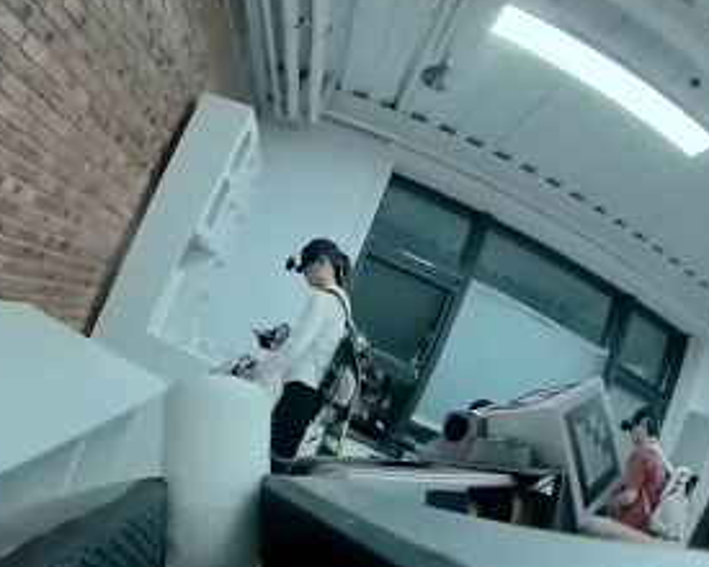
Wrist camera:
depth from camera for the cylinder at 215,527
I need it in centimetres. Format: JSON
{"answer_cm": 9.3}

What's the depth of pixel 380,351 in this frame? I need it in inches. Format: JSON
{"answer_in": 138.5}

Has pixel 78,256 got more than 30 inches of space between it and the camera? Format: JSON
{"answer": true}

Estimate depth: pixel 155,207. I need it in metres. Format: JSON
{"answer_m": 1.709}

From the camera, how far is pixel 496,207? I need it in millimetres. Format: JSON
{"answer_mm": 3723}

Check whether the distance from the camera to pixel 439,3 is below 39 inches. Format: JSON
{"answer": false}

